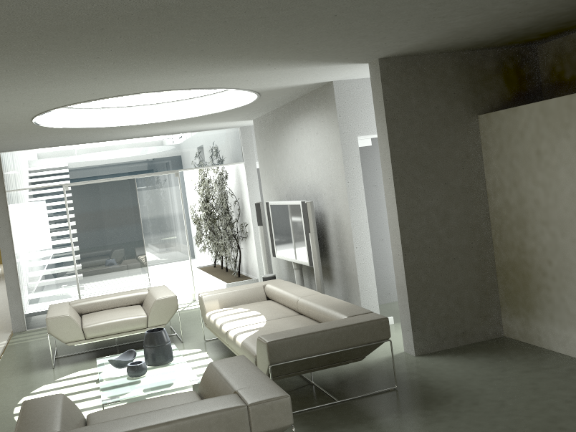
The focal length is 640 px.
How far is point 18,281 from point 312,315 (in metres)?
5.52

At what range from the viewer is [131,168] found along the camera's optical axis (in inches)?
389

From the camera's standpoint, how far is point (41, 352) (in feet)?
25.7

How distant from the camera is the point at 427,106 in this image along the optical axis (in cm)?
583

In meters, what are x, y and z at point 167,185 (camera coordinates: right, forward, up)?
(-1.92, 10.03, 0.48)

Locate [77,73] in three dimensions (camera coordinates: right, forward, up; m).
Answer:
(-1.52, 4.52, 1.03)

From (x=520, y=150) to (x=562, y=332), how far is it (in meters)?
1.56

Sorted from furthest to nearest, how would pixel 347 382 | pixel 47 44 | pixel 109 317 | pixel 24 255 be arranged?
pixel 24 255, pixel 109 317, pixel 347 382, pixel 47 44

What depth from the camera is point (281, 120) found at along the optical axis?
840 centimetres

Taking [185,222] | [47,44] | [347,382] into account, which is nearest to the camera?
[47,44]

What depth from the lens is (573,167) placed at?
4985mm

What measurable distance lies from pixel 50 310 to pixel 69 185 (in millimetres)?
2717

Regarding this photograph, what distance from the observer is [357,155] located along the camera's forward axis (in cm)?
676

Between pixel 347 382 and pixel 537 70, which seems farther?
pixel 537 70

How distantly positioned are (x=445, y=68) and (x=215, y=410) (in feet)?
12.9

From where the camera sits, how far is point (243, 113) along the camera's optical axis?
858cm

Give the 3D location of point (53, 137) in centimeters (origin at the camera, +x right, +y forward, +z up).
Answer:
(-311, 829, 104)

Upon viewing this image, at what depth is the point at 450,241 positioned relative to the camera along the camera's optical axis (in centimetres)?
593

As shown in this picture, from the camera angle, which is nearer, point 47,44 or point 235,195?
point 47,44

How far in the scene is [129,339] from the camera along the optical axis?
7.98 metres

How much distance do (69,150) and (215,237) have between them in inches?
132

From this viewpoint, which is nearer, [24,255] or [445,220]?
[445,220]

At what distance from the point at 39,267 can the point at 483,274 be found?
655 cm
